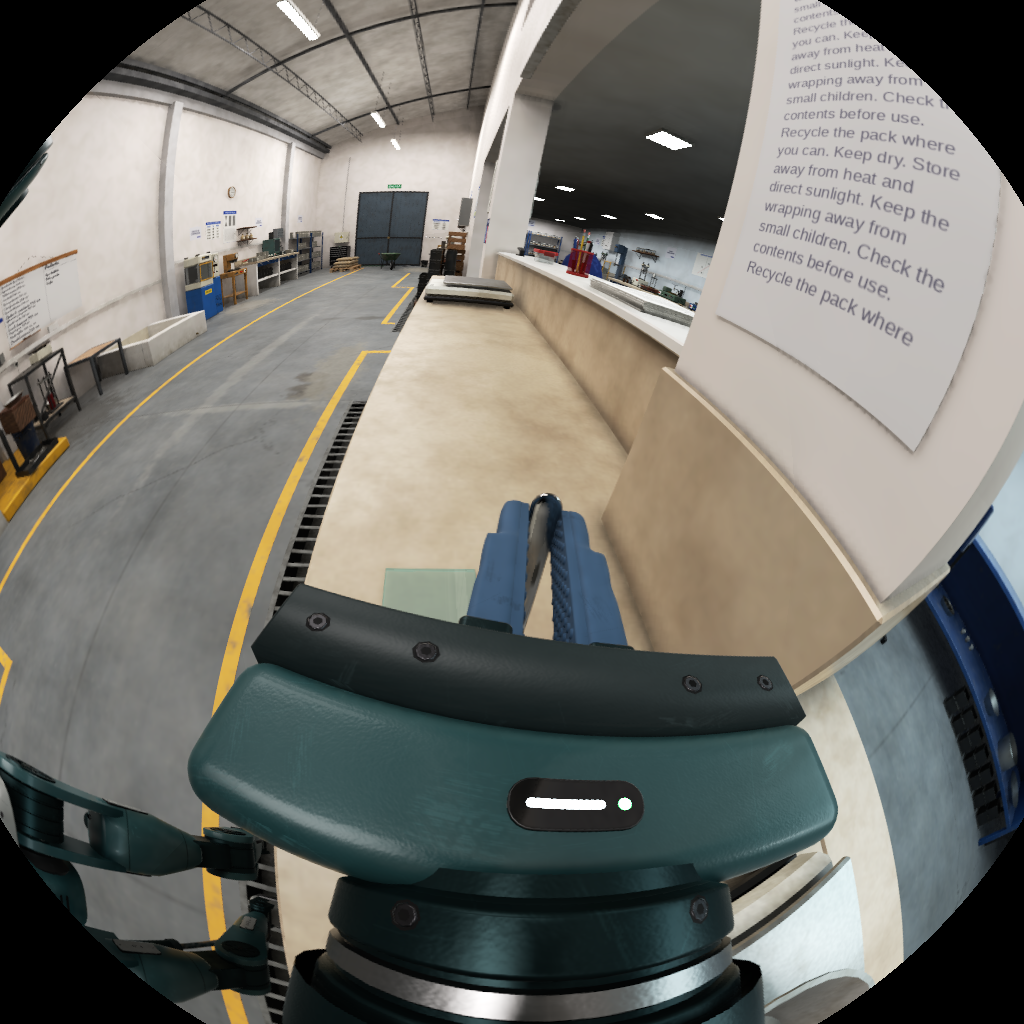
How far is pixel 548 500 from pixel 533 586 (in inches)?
1.67

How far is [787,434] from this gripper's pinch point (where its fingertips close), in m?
0.18

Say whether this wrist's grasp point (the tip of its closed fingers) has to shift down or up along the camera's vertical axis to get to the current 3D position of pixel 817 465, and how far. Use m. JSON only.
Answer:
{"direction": "up", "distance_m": 0.035}

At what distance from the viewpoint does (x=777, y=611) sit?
180 millimetres

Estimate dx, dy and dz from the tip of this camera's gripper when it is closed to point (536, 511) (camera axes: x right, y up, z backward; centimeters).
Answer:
(-0.2, 0.6, 0.9)

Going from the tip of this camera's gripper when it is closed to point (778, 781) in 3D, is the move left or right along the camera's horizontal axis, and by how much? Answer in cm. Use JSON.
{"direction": "right", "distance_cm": 3.3}

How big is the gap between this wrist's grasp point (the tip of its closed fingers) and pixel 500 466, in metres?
0.35

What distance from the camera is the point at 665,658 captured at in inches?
2.52

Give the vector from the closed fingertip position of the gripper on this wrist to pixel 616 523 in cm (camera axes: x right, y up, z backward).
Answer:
(11.0, -0.7, -25.5)

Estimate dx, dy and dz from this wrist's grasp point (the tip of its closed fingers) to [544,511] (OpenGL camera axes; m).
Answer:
(0.001, 0.006, 0.009)

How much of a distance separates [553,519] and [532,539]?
0.01m

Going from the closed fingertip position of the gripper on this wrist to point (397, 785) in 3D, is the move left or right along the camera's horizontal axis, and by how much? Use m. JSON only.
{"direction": "left", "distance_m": 0.026}

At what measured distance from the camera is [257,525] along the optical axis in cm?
144.2

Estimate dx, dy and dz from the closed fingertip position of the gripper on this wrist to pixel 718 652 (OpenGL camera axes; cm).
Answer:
(14.6, -10.2, -7.8)

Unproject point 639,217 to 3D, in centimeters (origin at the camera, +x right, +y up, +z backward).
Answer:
(255.6, 590.4, -518.5)

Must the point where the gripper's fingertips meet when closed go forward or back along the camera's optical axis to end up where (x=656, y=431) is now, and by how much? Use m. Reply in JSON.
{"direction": "forward", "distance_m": 0.174}

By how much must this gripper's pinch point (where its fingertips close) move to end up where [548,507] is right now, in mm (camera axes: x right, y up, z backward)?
(3, 8, 10)

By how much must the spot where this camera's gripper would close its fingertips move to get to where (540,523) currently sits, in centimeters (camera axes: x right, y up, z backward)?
(0.0, 0.1, 0.6)

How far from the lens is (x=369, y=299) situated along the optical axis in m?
5.35
